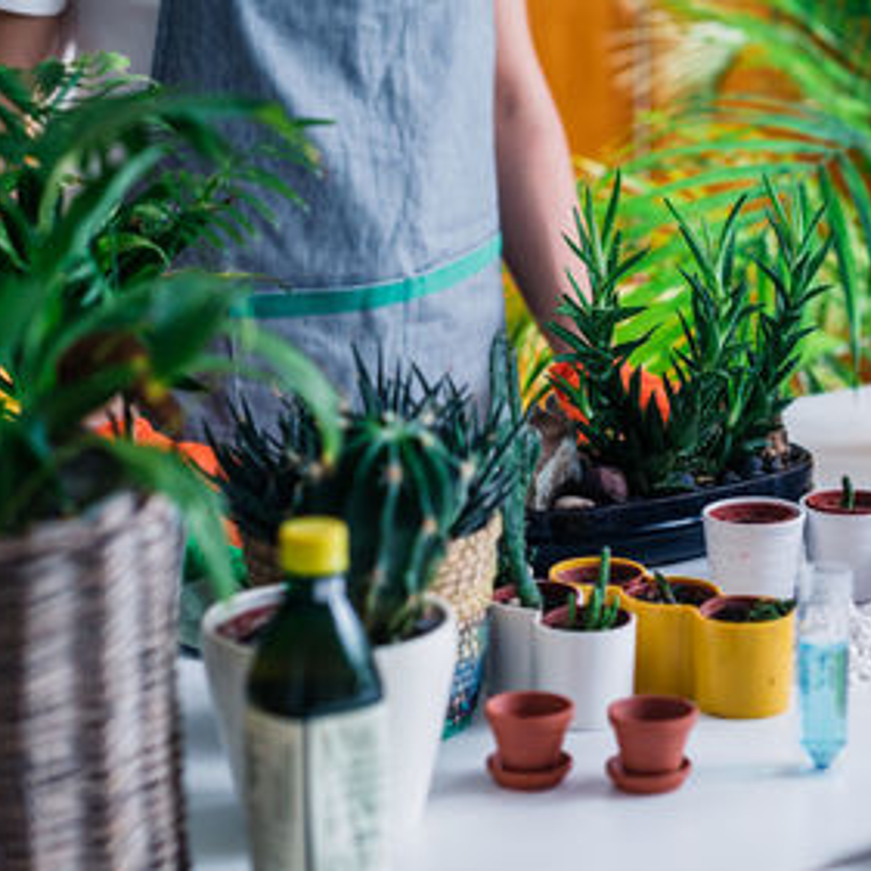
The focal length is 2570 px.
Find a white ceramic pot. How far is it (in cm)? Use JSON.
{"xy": [401, 698], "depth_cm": 159.0}
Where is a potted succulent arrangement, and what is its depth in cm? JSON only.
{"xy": [692, 401], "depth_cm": 204.4}
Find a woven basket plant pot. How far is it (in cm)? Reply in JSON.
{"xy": [472, 615], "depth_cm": 176.8}
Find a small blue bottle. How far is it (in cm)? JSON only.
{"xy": [822, 658], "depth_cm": 171.1}
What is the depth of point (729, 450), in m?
2.111
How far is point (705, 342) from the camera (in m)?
2.045
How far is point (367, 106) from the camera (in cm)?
234.7
